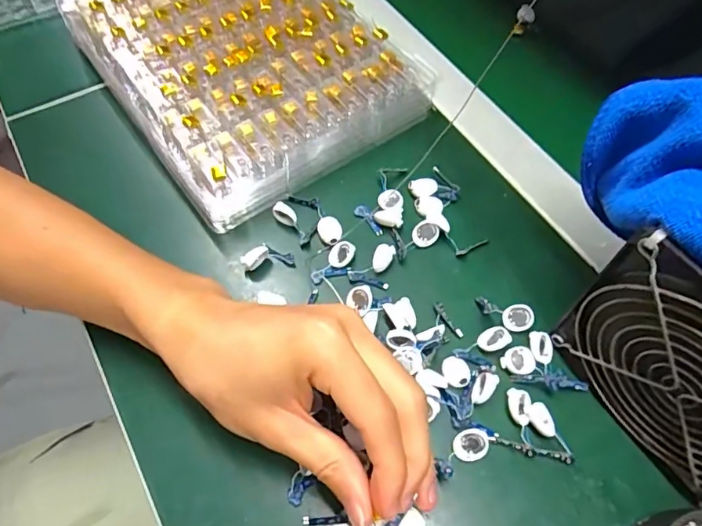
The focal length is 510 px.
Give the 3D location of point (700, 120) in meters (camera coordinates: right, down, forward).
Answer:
(0.143, -0.058, 0.207)

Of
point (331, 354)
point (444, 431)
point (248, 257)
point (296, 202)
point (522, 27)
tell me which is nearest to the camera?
point (331, 354)

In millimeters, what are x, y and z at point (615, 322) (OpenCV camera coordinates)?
(128, 29, 247)

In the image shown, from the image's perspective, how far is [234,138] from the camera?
346 millimetres

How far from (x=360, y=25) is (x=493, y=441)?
1.053 ft

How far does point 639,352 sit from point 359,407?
13.9cm

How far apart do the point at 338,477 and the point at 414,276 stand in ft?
0.465

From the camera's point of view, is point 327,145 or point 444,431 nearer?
point 444,431

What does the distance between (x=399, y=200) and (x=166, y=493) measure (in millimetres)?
226

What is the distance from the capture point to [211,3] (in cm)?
40.9

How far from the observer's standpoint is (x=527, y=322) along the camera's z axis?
309mm

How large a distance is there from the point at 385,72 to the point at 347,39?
41 mm

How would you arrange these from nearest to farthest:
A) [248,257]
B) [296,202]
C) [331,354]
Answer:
[331,354] → [248,257] → [296,202]

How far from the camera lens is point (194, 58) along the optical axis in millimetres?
380

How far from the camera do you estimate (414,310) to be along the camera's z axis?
0.315 metres

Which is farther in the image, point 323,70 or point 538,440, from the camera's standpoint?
point 323,70

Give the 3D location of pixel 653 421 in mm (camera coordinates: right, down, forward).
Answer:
(154, 81, 258)

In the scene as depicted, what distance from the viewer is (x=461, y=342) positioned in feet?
1.005

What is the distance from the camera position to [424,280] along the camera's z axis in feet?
1.074

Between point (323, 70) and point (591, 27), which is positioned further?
point (591, 27)

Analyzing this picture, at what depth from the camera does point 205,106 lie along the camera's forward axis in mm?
364

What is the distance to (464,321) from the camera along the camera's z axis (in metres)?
0.313

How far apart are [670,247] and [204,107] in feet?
0.988
